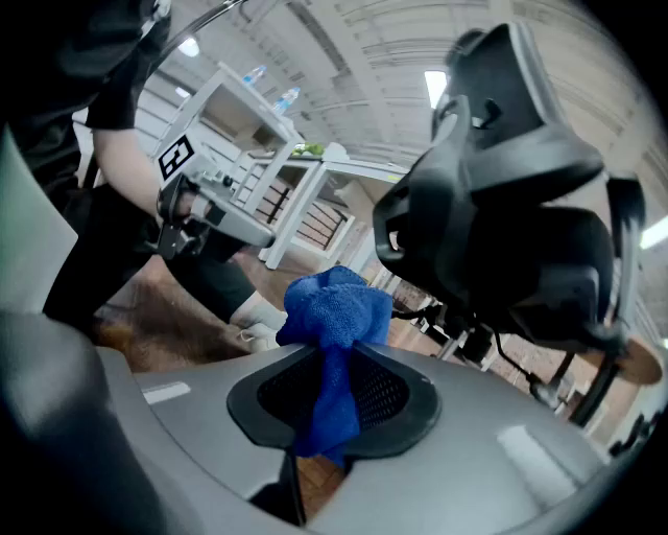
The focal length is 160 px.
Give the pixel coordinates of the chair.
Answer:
(511, 231)

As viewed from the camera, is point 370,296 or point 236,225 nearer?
point 370,296

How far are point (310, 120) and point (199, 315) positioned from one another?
463.7 cm

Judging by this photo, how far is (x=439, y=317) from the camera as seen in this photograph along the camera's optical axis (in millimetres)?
281

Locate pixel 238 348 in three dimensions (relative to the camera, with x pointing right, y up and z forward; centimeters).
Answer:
(-23.6, -20.6, 31.9)

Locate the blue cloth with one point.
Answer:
(334, 315)

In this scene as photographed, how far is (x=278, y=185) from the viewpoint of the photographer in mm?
2008

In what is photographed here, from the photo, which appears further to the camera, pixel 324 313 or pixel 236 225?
pixel 236 225

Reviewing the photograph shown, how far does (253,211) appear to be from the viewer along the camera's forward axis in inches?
31.96

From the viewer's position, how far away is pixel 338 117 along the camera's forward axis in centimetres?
292.9

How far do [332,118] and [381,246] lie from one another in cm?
445.9

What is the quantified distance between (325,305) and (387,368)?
60 mm

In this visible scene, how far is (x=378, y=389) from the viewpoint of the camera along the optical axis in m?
0.07

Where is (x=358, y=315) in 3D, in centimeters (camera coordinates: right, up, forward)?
(1.7, -3.8, 11.3)

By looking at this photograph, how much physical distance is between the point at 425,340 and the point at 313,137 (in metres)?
4.77

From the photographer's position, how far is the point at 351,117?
275.9 centimetres

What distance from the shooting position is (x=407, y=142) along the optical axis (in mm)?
2661

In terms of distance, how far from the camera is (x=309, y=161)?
0.94 meters

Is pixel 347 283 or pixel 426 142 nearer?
pixel 347 283
